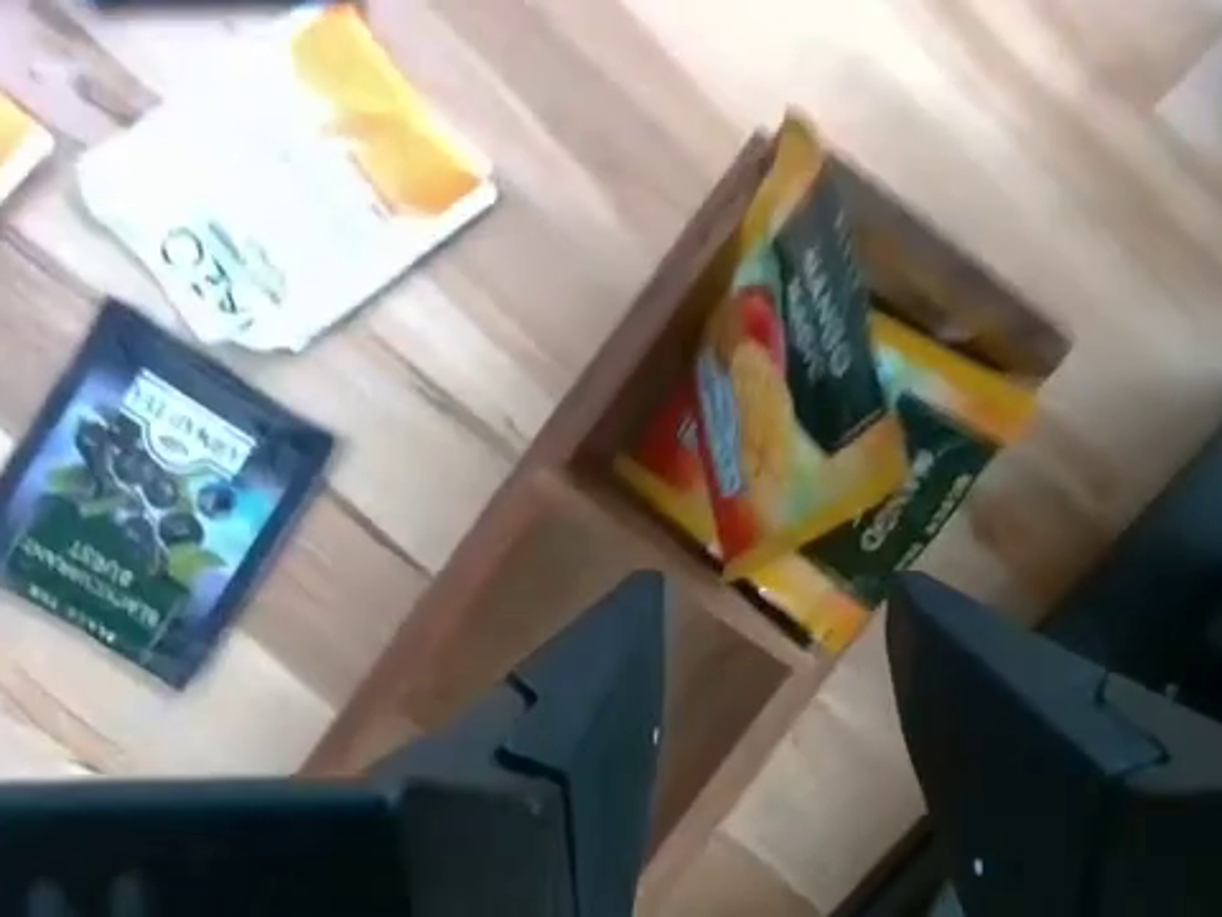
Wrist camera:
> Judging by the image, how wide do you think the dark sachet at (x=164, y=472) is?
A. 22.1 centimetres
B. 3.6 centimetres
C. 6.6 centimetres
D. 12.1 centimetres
C
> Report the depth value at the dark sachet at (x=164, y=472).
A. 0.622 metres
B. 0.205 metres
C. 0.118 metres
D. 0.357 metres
B
